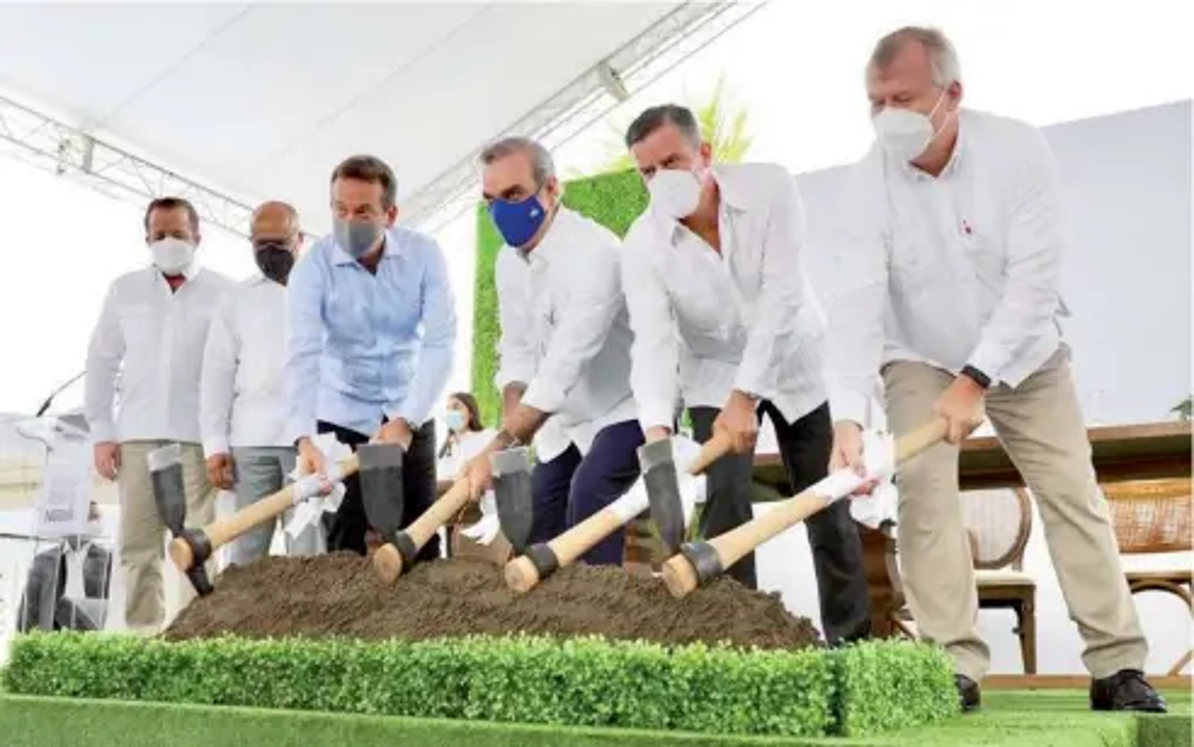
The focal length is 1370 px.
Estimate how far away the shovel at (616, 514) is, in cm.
218.8
